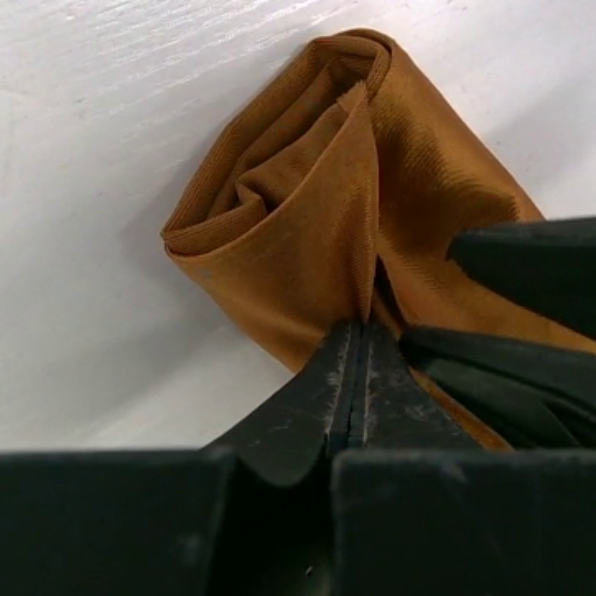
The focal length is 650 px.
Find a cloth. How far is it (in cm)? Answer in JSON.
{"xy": [320, 216], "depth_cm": 13.6}
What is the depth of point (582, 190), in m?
0.236
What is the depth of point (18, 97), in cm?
13.3
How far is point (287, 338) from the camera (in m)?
0.150
